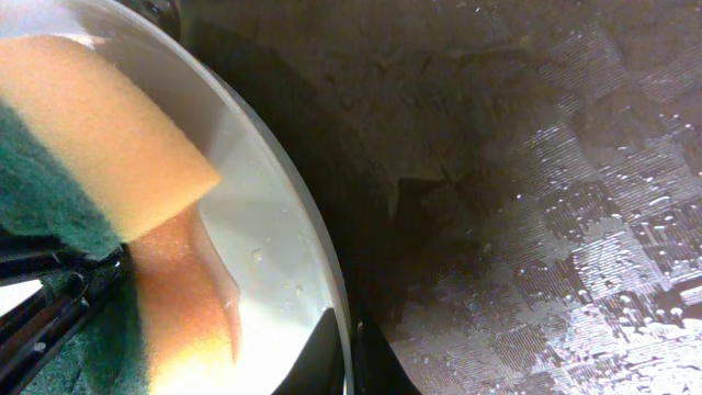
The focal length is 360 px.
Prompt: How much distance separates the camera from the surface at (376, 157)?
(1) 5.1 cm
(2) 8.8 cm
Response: 2

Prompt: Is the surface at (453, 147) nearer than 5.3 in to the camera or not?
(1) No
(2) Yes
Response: 2

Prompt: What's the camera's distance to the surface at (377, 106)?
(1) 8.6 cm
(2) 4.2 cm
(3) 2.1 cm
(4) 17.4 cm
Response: 1

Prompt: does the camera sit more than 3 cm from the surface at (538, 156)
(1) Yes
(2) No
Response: 1

